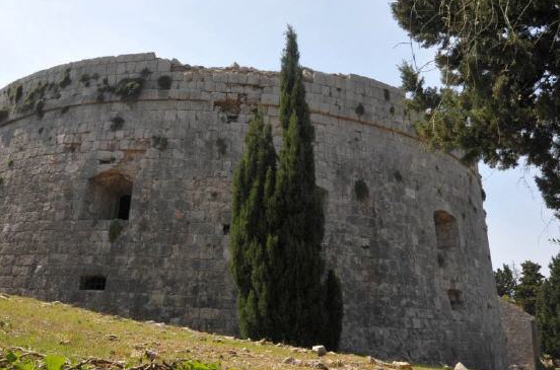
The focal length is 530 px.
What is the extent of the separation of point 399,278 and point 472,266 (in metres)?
3.21

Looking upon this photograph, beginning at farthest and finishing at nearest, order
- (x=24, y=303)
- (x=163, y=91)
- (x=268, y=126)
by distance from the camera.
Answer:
1. (x=163, y=91)
2. (x=268, y=126)
3. (x=24, y=303)

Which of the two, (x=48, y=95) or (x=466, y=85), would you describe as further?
(x=48, y=95)

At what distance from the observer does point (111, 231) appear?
10503 mm

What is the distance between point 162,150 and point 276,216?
12.0 feet

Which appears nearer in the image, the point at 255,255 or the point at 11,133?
the point at 255,255

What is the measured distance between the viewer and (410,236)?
11874 millimetres

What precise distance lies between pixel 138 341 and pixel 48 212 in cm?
655

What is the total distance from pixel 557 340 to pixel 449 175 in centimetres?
1219

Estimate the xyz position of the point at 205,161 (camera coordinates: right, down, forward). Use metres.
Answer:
(-1.56, -0.49, 11.10)

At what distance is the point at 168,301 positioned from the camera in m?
9.88

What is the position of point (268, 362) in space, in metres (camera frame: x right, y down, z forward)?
(-0.12, 1.79, 5.32)

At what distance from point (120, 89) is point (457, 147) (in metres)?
7.67

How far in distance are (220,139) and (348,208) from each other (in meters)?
3.10

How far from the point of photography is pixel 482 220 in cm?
1491

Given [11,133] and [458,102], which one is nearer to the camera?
[458,102]

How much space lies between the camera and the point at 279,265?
27.5 ft

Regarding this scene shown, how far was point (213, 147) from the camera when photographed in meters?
11.2

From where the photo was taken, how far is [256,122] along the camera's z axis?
385 inches

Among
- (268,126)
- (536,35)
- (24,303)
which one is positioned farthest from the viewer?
(268,126)

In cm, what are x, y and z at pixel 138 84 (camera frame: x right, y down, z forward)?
(-311, -220, 1162)

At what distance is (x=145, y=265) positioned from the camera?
10.2 m

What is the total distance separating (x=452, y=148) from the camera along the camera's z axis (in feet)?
23.8
